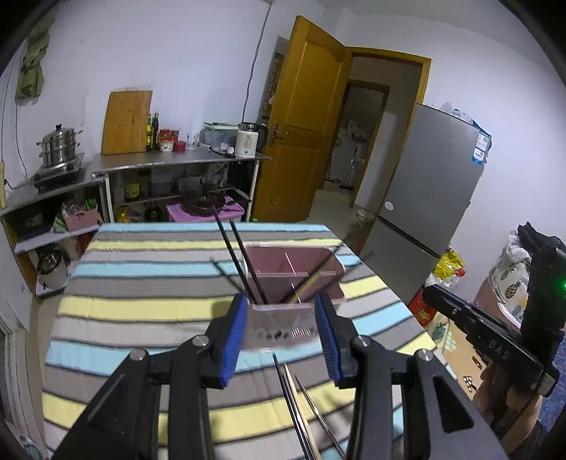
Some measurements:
1. Tell me the distance between the pink plastic utensil holder @ column 295, row 283 and the surface at column 401, row 318. Answer in cm. Answer in JSON.
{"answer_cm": 29.5}
2. Tell me the distance between the surface at column 227, row 113 and the surface at column 147, row 154. Answer in cm. Answer in JSON.
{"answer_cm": 74.3}
3. Tell me the distance between the surface at column 273, row 360 and the surface at column 420, row 266. Answer in cm. Answer in JSON.
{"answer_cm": 116.8}
4. Tell me the distance between the surface at column 212, row 214 and the surface at column 150, row 277. Answer in cm. Answer in JSON.
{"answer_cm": 109.3}
5. i need the depth for the pink plastic utensil holder @ column 295, row 283
Answer in cm. Answer in JSON.
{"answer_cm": 31.1}
6. Farther one, the surface at column 273, row 360 or the surface at column 212, row 214? Answer in JSON.
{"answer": "surface at column 212, row 214"}
